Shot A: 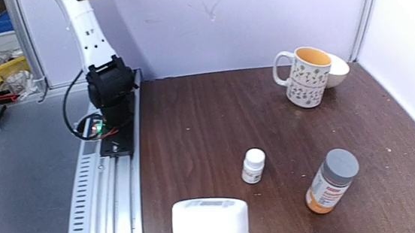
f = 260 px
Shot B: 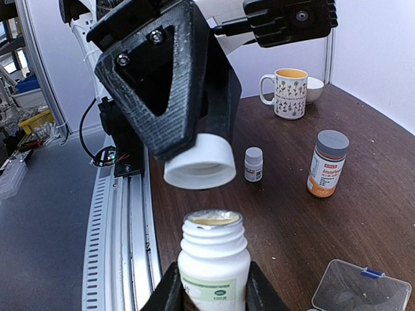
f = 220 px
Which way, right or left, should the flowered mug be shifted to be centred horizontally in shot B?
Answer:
left
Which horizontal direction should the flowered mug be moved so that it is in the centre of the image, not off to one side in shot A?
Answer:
left
